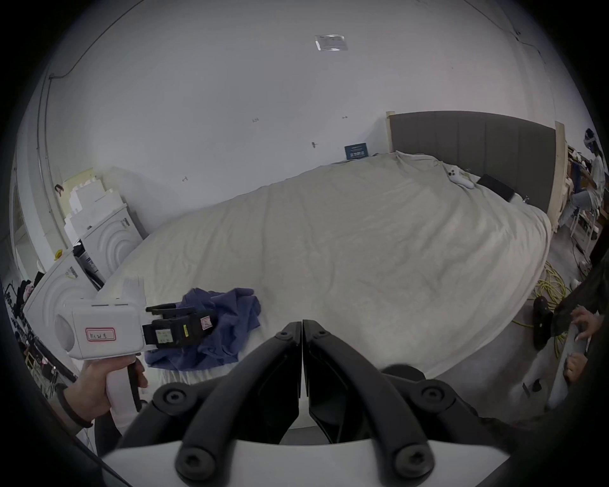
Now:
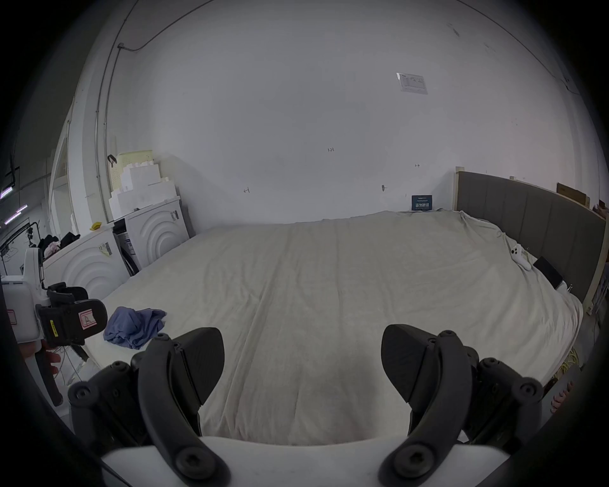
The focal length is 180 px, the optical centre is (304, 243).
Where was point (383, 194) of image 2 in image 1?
[315, 150]
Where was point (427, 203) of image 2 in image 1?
[362, 151]
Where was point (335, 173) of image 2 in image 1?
[263, 141]
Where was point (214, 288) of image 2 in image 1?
[162, 269]
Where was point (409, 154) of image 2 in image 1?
[334, 108]
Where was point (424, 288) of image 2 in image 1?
[347, 218]
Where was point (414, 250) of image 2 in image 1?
[341, 190]
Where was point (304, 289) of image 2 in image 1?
[233, 245]
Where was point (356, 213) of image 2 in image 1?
[291, 175]
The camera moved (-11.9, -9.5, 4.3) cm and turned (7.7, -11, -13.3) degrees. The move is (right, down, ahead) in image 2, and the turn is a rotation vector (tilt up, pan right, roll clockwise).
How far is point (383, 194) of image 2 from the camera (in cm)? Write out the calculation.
Same point in image 1: (315, 150)
Lens distortion: too large to triangulate
Depth ≈ 116.1 cm
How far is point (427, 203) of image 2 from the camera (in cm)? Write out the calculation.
Same point in image 1: (362, 151)
Lens distortion: too large to triangulate
Depth ≈ 112.6 cm
